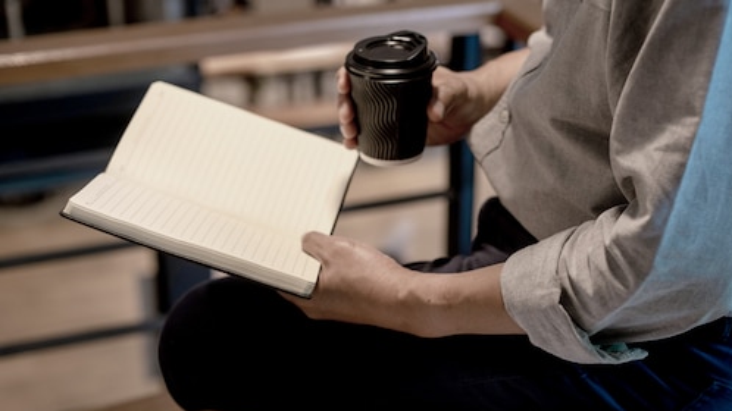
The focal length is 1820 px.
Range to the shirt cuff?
4.9ft
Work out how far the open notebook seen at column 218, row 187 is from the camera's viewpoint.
5.5ft
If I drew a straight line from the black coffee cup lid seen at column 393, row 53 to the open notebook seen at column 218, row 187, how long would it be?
0.7ft
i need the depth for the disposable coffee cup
5.5ft
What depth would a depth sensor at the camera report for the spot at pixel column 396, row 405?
5.5ft
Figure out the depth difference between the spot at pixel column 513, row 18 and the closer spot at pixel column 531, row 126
1.3ft
